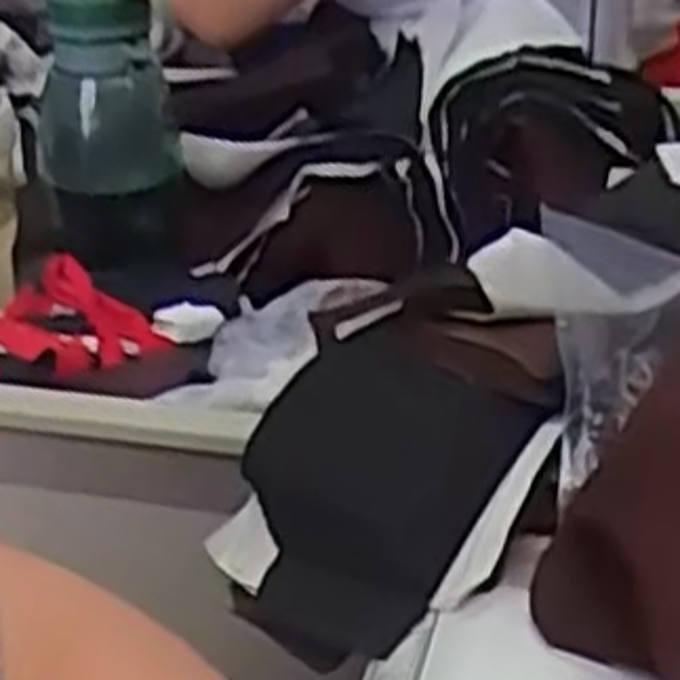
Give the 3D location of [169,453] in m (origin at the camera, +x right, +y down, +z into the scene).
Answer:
(-0.075, 0.050, 0.626)

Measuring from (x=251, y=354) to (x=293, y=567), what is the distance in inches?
5.69

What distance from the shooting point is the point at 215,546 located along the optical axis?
22.67 inches

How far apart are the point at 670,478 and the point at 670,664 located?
0.080 meters

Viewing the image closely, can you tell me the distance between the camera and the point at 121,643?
29.4 centimetres

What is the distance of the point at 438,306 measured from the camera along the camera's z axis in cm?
59.9

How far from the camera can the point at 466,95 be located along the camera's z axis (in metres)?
0.971

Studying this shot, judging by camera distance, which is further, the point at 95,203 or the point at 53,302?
the point at 95,203

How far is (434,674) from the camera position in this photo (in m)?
0.492

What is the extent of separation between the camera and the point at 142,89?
88.3cm

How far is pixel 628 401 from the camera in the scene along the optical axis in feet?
1.808

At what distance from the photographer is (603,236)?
1.928 ft

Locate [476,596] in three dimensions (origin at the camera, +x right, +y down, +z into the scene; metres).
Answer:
(0.049, 0.091, 0.510)

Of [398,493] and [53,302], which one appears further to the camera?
[53,302]

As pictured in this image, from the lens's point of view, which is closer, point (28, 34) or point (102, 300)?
point (102, 300)

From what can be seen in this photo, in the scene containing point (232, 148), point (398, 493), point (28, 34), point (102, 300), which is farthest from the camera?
point (28, 34)

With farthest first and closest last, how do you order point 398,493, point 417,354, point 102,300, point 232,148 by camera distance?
point 232,148 > point 102,300 > point 417,354 > point 398,493

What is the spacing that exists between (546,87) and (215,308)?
0.309m

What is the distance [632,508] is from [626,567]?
0.079 feet

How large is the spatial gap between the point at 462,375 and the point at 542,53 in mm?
450

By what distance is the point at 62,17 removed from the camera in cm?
87.9

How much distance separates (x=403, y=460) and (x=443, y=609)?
60mm

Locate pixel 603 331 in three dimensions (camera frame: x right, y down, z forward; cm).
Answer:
(10.2, -0.3, 57.4)
